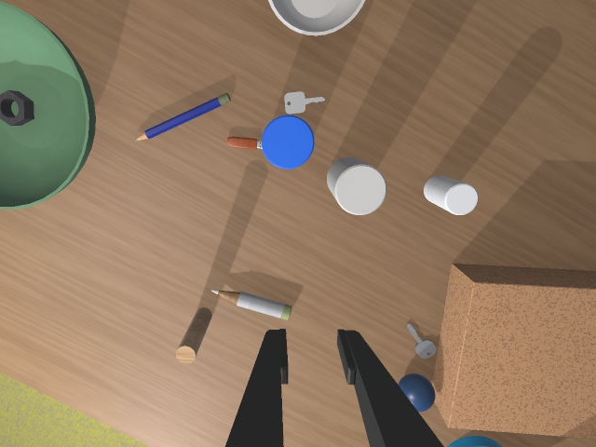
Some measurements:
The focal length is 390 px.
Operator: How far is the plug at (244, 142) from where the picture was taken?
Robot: 42.1 centimeters
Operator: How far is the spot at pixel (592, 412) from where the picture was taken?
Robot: 44.9 centimeters
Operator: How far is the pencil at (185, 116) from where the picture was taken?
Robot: 40.9 centimeters
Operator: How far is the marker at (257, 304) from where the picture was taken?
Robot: 45.5 centimeters
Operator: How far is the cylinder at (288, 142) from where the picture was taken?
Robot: 34.7 centimeters
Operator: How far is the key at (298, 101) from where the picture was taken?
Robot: 41.5 centimeters
